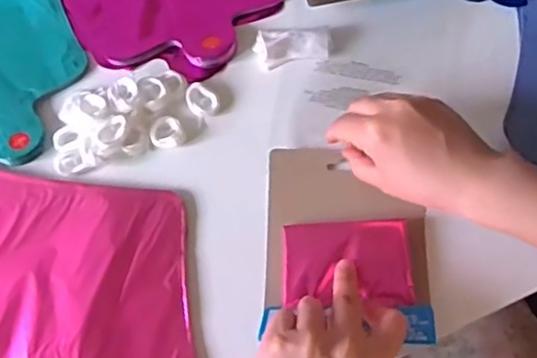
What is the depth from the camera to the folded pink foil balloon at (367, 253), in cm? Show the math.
Edges: (283, 265), (412, 265)
Actual size across the view ~ 9.1 cm
Size in the image = 412 - 283 = 129 px
Focal length ~ 630 px
Depth = focal length * actual size / size in the image = 630 * 9.1 / 129 = 44.4 cm
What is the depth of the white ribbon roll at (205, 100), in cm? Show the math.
Edges: (185, 100), (219, 100)
Actual size across the view ~ 2.7 cm
Size in the image = 219 - 185 = 34 px
Depth = focal length * actual size / size in the image = 630 * 2.7 / 34 = 50.0 cm
